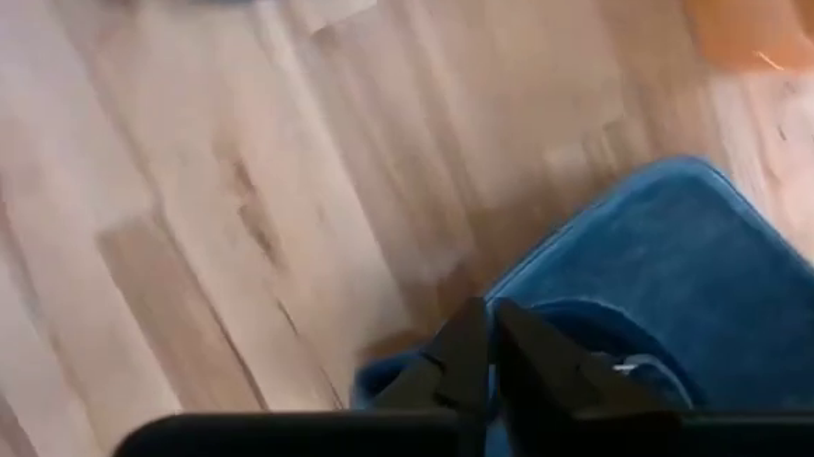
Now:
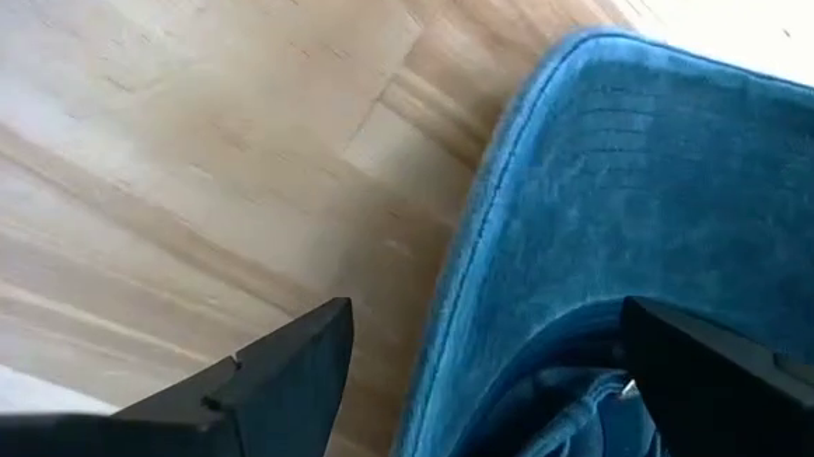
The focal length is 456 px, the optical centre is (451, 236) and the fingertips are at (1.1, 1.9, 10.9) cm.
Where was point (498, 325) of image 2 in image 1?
[562, 275]
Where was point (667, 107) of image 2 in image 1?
[730, 234]
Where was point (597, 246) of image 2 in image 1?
[643, 282]
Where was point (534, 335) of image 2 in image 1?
[582, 300]
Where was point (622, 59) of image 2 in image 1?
[717, 190]
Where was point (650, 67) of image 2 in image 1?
[732, 207]
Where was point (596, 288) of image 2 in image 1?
[629, 307]
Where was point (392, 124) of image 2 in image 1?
[578, 151]
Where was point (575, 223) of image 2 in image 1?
[638, 256]
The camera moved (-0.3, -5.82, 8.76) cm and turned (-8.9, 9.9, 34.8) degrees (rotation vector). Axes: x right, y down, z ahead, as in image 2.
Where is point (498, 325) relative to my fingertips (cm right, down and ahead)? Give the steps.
Same point in image 1: (562, 275)
Lens distortion: small
Without the rotation = (562, 275) rotated by (8.9, -9.9, -34.8) degrees = (468, 162)
Shift in y = 162 − 325 = -163 px
Pixels from centre = 162 − 236 = -74 px
Depth = (focal length × move down − pixels from centre × move ahead) ÷ shift = (456 × (-5.82) − (-74) × 8.76) ÷ (-163) = (-2653.92 − (-648.24)) ÷ (-163) = -2005.68 ÷ (-163) = 12.3 cm
Right of the camera = (x − centre x) × depth ÷ focal length = (498 − 451) × 12.3 ÷ 456 = 1.3 cm
Down from the camera = (y − centre y) × depth ÷ focal length = (325 − 236) × 12.3 ÷ 456 = 2.4 cm
From the fingertips = (right, down, depth) − fingertips = (1.3, 2.4, 12.3) − (1.1, 1.9, 10.9) = (0.2, 0.5, 1.4) cm
Would the fingertips close on that exact spot? maybe
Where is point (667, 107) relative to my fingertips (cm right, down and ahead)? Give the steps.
Same point in image 1: (730, 234)
Lens distortion: small
Without the rotation = (730, 234) rotated by (8.9, -9.9, -34.8) degrees = (576, 39)
Shift in x = 576 − 667 = -91 px
Pixels from centre = 576 − 451 = 125 px
Depth = (focal length × move right − pixels from centre × move ahead) ÷ shift = (456 × (-0.3) − 125 × 8.76) ÷ (-91) = (-136.8 − 1095) ÷ (-91) = -1231.8 ÷ (-91) = 13.5 cm
Right of the camera = (x − centre x) × depth ÷ focal length = (667 − 451) × 13.5 ÷ 456 = 6.4 cm
Down from the camera = (y − centre y) × depth ÷ focal length = (107 − 236) × 13.5 ÷ 456 = -3.8 cm
From the fingertips = (right, down, depth) − fingertips = (6.4, -3.8, 13.5) − (1.1, 1.9, 10.9) = (5.3, -5.7, 2.6) cm
Would the fingertips close on that exact spot? no
